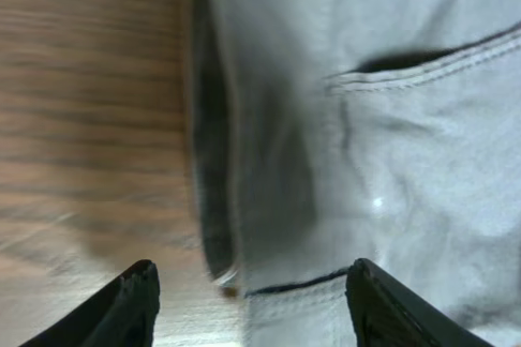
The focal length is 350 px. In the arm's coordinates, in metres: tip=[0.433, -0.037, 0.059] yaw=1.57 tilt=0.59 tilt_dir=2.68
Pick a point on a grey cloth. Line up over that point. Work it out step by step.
Grey cloth: pixel (407, 153)
Going straight down, the gripper lands at: (209, 236)
Offset right in the picture ≈ 0.108 m
Offset up in the picture ≈ 0.041 m
Picture right, in the arm's axes = (cos(yaw), sin(yaw)) = (cos(1.57), sin(1.57)) = (0.001, 1.000)
Picture up, in the arm's axes = (-sin(yaw), cos(yaw)) = (-1.000, 0.001)
Move = offset right · picture right + offset up · picture up = 0.108 · (0.001, 1.000) + 0.041 · (-1.000, 0.001) = (-0.041, 0.108) m
New position = tip + move = (0.433, -0.037) + (-0.041, 0.108) = (0.392, 0.071) m
Length of the move = √((-0.041)² + 0.108²) = 0.116 m
Lined up to begin with (within 0.02 m)? 0.116 ≥ 0.02, so no
